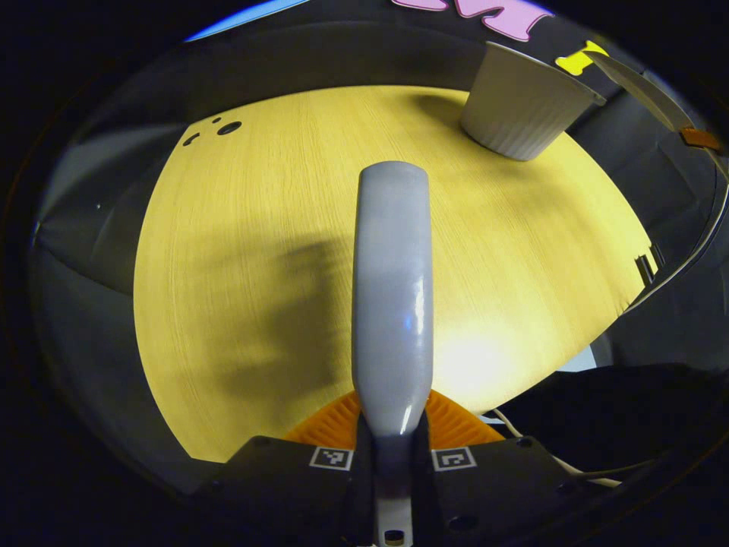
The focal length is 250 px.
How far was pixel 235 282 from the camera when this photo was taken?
0.231 meters

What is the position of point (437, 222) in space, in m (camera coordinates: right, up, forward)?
(0.086, 0.069, 0.273)

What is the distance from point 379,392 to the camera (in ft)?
0.305

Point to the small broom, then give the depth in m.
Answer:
(392,297), 0.104 m

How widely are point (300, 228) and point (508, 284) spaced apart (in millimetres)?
240

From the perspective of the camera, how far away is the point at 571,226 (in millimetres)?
265

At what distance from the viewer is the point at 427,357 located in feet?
0.327

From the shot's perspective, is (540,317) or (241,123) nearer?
(540,317)

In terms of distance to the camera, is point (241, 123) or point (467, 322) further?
point (241, 123)

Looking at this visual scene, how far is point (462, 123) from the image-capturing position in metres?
0.348

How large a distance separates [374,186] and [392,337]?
8.5 centimetres

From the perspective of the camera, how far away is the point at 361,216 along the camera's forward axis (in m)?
0.117

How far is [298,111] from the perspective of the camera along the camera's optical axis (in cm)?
35.1

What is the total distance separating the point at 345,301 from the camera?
0.226 metres

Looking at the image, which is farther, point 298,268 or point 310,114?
point 310,114

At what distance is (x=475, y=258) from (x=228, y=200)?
0.315 m

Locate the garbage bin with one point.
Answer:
(520, 105)

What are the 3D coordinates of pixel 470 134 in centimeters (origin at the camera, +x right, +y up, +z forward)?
(18.0, 28.6, 34.0)

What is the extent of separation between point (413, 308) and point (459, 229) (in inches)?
8.00
